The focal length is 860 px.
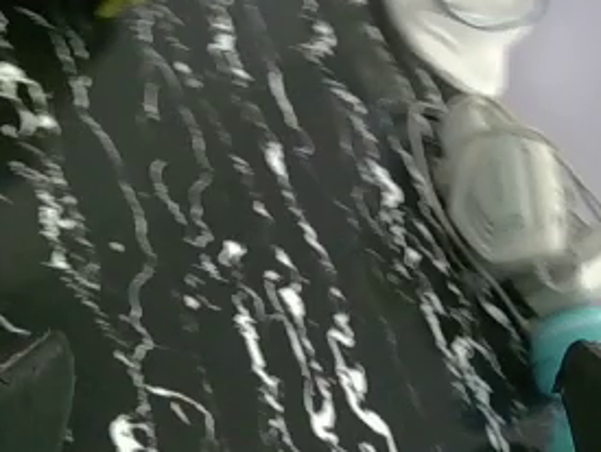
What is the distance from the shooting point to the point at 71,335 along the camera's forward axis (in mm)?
382

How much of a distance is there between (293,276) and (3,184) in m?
0.188

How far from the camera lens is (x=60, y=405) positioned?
0.464 feet

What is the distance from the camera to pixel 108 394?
0.380 meters

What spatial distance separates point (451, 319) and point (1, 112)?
0.356 m

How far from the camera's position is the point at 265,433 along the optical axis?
436mm

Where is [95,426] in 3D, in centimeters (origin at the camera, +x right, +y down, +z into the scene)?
(-8.8, 8.6, 36.6)

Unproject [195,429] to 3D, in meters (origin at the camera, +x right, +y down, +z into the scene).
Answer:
(-0.050, 0.097, 0.404)

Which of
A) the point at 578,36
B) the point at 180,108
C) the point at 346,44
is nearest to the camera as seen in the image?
the point at 180,108

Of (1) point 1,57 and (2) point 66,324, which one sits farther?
(1) point 1,57

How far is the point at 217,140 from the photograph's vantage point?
534 mm

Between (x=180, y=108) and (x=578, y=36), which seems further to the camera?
(x=578, y=36)

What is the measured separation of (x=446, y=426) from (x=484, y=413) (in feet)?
0.175

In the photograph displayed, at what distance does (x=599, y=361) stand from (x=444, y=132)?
0.600 metres

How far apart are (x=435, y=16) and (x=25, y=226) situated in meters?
0.520

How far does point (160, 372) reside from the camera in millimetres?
407

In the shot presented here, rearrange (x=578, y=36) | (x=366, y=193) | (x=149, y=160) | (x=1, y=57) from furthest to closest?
(x=578, y=36), (x=366, y=193), (x=149, y=160), (x=1, y=57)

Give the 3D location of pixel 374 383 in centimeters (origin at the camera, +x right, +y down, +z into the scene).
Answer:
(4.6, 9.7, 52.4)

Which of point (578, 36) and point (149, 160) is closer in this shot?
point (149, 160)

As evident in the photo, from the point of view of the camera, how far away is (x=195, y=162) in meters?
0.507

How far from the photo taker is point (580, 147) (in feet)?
2.992

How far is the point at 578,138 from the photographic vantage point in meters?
0.914

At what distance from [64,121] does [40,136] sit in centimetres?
2.1
